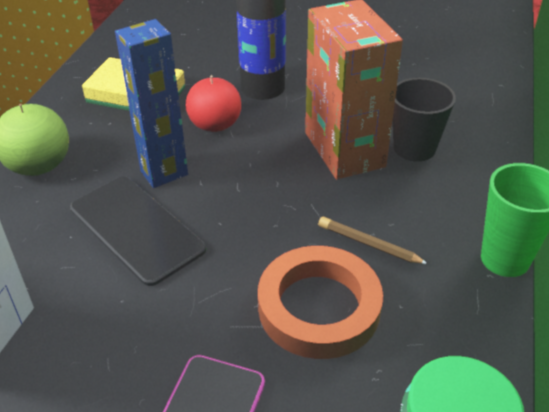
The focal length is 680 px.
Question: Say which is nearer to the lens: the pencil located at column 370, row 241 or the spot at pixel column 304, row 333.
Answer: the spot at pixel column 304, row 333

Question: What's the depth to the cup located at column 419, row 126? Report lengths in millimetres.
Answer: 754 mm

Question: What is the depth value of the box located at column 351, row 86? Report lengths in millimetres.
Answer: 693 mm

